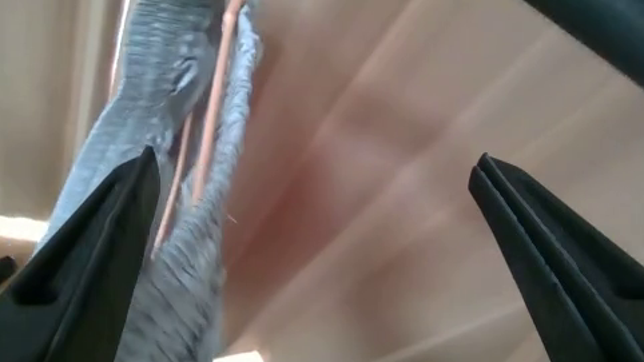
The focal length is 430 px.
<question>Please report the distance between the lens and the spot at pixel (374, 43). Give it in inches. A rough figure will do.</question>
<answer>It's roughly 16 inches from the lens.</answer>
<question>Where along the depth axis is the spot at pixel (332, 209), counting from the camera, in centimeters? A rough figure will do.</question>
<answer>Its depth is about 62 centimeters.</answer>
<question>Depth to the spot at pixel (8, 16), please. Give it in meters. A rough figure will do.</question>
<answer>0.50 meters or so.</answer>
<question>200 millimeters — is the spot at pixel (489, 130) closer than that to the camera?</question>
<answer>No</answer>
